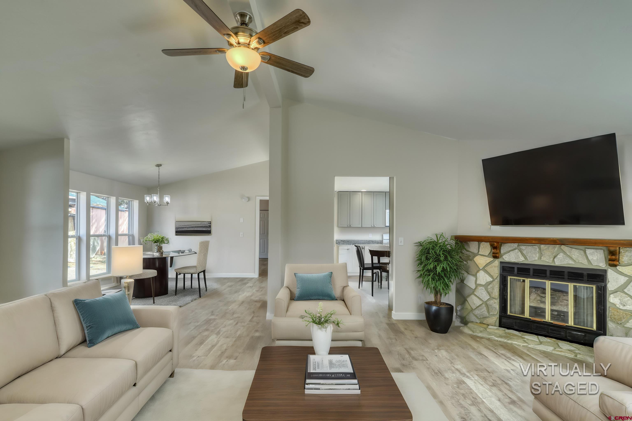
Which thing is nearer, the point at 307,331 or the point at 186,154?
the point at 307,331

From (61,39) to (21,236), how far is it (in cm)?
306

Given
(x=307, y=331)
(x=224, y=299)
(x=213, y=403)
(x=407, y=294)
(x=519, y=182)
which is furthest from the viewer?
(x=224, y=299)

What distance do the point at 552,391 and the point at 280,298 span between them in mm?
2282

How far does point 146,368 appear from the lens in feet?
7.25

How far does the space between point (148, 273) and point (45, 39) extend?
12.8ft

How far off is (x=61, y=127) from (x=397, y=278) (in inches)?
186

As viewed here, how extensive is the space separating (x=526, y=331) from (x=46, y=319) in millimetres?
4678

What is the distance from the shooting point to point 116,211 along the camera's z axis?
6762 millimetres

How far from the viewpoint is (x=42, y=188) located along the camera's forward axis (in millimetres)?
4199

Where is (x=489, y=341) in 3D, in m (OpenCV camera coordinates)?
(2.00, 1.51, 3.74)

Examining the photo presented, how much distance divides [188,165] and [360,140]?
386 centimetres

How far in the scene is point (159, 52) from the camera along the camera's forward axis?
2.88m

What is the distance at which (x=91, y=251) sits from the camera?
6.16 metres

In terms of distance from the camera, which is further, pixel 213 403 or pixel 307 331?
pixel 307 331

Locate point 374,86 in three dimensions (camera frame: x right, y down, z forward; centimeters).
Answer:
(65, -137, 359)

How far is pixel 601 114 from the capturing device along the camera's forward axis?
299 centimetres

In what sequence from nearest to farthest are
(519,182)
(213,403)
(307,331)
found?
(213,403) → (307,331) → (519,182)

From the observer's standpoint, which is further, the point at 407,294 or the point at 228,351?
the point at 407,294

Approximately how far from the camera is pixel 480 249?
4305 mm

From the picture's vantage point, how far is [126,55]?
9.14 ft

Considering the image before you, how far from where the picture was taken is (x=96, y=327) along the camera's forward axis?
2326mm

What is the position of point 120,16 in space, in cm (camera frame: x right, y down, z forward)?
(-141, -140, 234)
